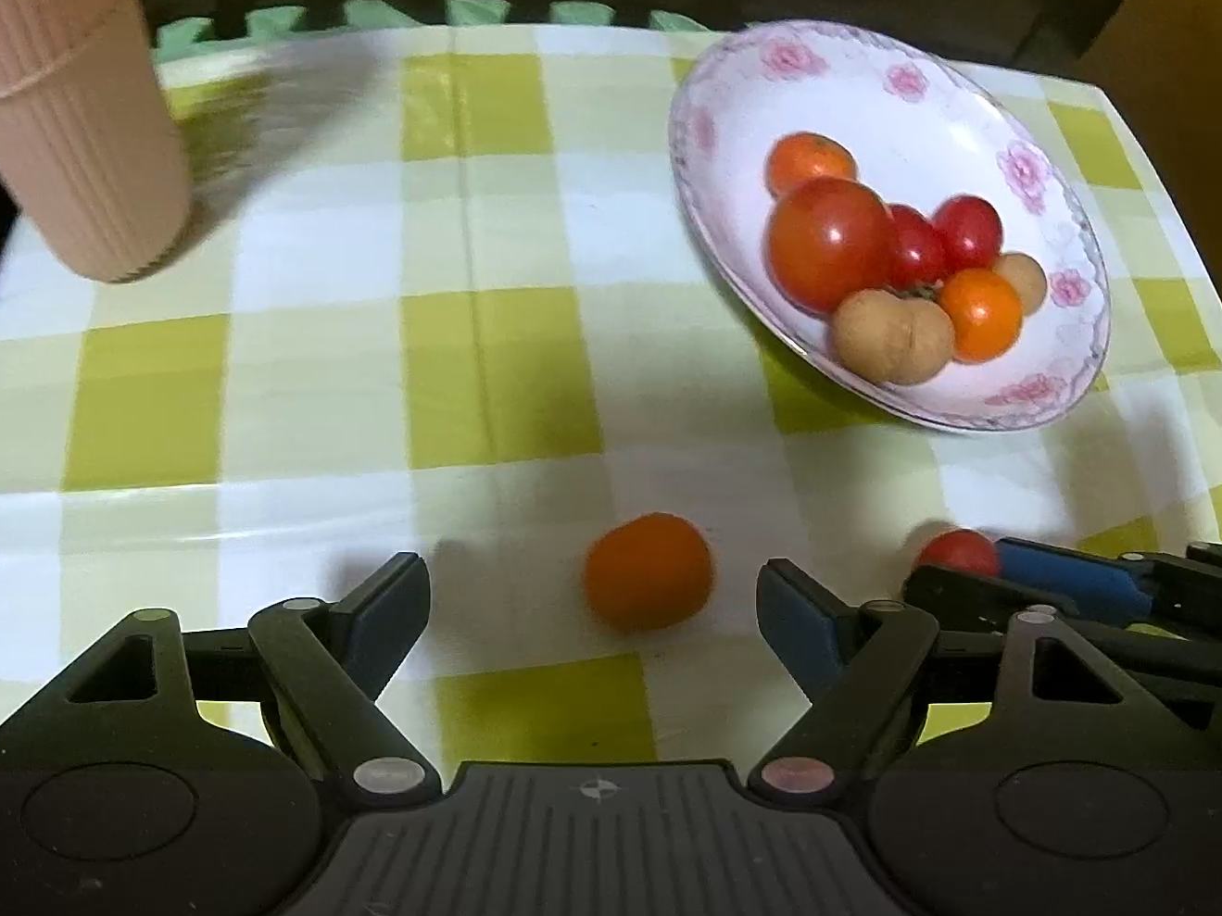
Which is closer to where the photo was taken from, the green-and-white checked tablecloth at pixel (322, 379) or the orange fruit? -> the orange fruit
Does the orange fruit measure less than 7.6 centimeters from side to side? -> yes
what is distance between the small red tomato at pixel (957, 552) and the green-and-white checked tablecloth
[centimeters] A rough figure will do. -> 19 centimeters
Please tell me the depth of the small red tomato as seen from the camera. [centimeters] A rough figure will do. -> 17 centimeters
